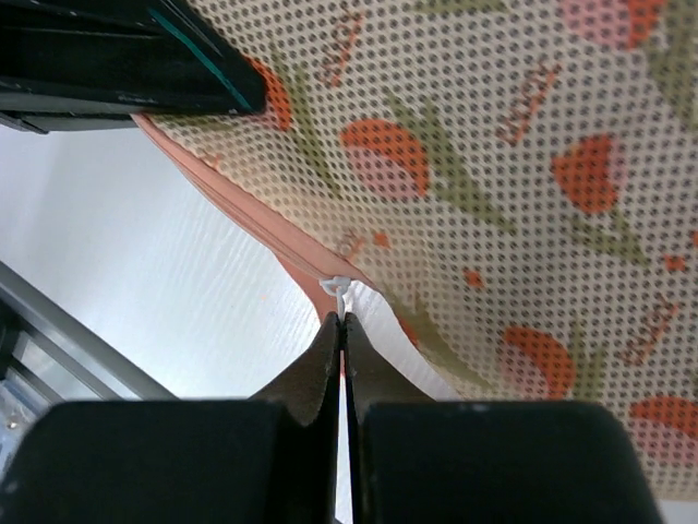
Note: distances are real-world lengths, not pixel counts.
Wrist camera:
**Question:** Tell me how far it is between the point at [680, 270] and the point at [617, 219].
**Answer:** Best guess: 0.023 m.

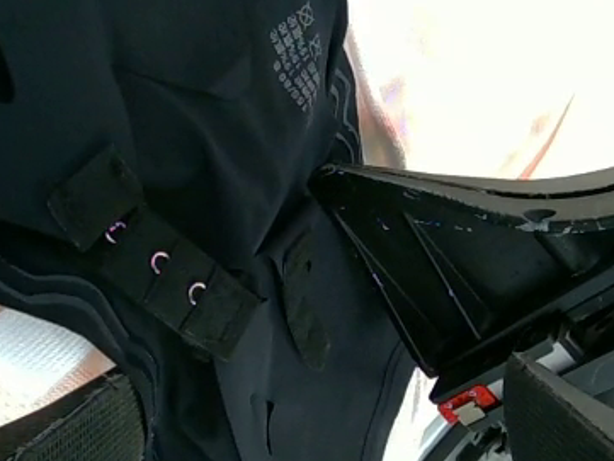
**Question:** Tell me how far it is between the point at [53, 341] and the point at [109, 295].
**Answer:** Best guess: 0.032 m.

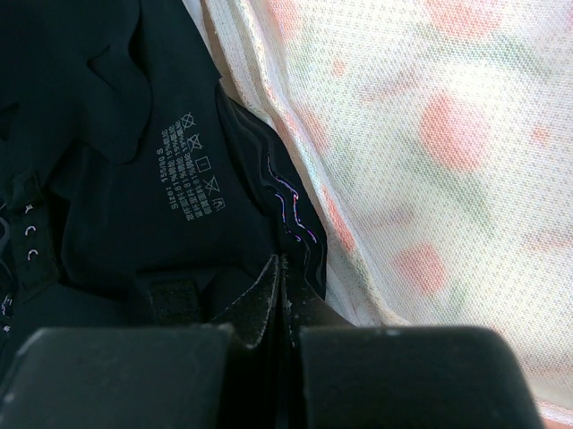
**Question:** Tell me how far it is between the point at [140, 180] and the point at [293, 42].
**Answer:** Best guess: 0.083 m.

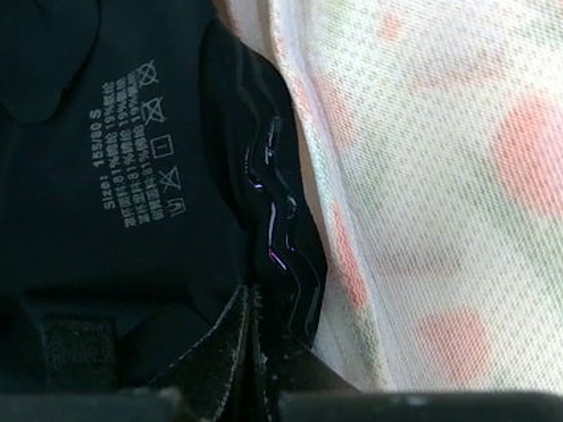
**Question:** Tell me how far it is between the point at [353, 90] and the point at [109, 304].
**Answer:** Best guess: 0.087 m.

